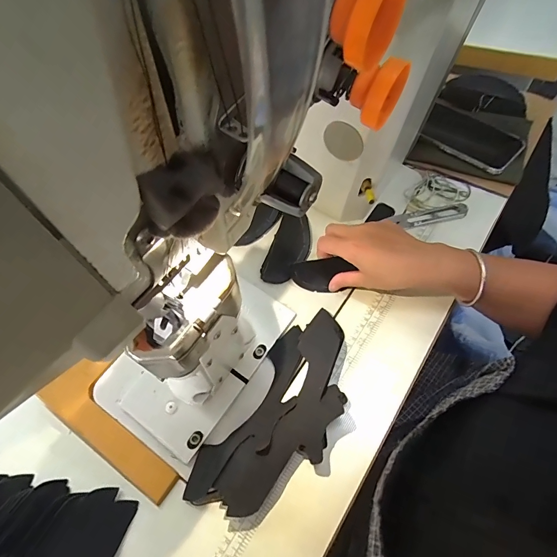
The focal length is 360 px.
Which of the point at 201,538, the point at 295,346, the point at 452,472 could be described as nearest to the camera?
the point at 452,472

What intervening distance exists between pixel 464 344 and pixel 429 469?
0.362 meters

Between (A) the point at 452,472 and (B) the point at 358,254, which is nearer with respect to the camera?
(A) the point at 452,472

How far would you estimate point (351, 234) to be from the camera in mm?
408

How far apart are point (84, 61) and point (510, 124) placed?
1.926 feet

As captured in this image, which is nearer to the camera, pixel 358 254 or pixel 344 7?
pixel 344 7

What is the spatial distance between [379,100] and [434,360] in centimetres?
52.9

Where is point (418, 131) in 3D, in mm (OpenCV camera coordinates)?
(218, -229, 556)

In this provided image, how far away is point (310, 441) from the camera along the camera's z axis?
0.354 metres

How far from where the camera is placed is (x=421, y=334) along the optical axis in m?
0.413

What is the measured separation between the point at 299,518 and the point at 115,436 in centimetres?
20.6

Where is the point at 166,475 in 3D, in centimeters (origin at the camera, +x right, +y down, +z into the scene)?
(-11.4, 20.1, 36.3)

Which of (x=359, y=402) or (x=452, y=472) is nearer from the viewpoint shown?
(x=452, y=472)

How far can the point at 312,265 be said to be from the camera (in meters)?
0.449

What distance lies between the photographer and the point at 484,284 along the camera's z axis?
384 millimetres

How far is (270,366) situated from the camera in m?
0.407

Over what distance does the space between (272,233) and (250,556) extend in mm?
353

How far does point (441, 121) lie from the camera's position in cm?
53.1

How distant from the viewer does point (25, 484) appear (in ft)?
1.217

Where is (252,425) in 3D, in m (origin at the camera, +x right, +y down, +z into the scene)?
(-0.026, 0.151, 0.368)

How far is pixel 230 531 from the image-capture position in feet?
1.106

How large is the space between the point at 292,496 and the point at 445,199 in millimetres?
431

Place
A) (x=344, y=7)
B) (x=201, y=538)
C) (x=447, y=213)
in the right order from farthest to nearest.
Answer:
1. (x=447, y=213)
2. (x=201, y=538)
3. (x=344, y=7)
